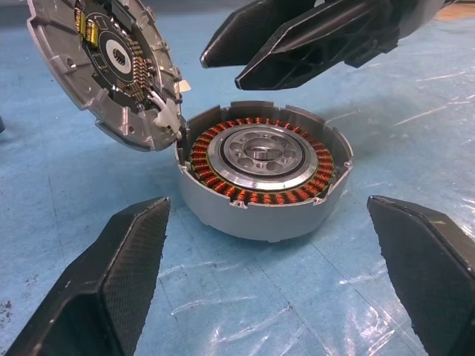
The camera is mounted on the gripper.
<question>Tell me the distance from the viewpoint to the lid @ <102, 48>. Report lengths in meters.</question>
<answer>around 0.126m</answer>
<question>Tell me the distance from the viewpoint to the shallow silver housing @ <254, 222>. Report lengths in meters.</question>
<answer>around 0.131m</answer>
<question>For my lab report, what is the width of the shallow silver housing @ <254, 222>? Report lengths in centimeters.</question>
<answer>around 8.7cm</answer>
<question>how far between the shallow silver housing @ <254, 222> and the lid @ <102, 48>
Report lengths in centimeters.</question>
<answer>around 10.2cm</answer>
